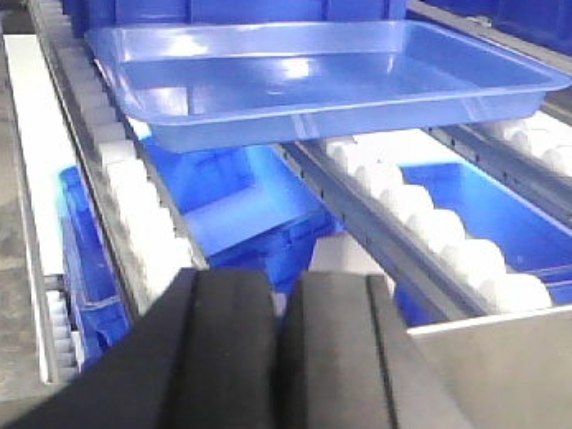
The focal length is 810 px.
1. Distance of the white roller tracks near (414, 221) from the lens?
about 18.9 in
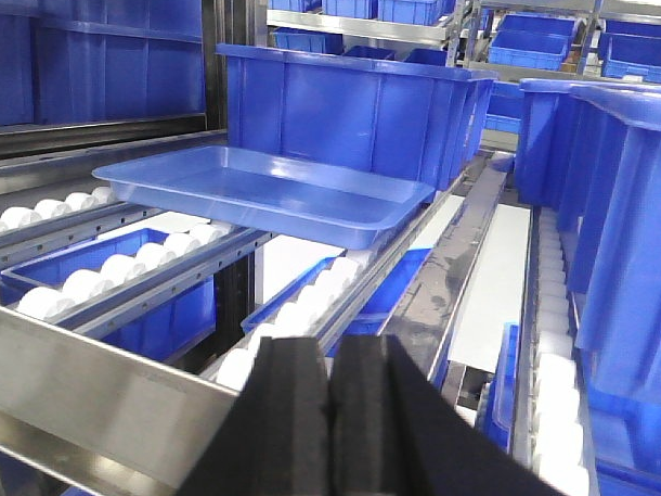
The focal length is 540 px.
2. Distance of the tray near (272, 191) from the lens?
about 25.8 in
